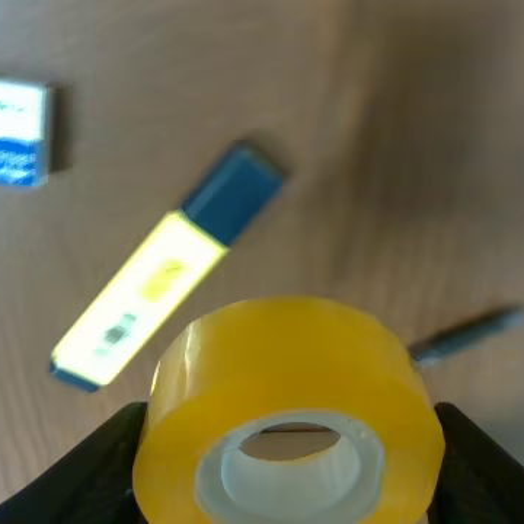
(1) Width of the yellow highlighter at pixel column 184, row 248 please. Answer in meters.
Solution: 0.024 meters
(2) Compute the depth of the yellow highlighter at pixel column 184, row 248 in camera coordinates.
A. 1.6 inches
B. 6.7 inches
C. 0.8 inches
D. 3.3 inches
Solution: B. 6.7 inches
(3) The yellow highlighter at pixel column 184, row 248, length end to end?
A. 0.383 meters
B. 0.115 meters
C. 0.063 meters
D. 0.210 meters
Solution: B. 0.115 meters
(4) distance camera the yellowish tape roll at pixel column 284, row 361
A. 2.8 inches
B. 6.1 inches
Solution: A. 2.8 inches
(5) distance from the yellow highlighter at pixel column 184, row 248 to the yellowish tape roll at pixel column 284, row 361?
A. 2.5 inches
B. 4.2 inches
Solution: B. 4.2 inches
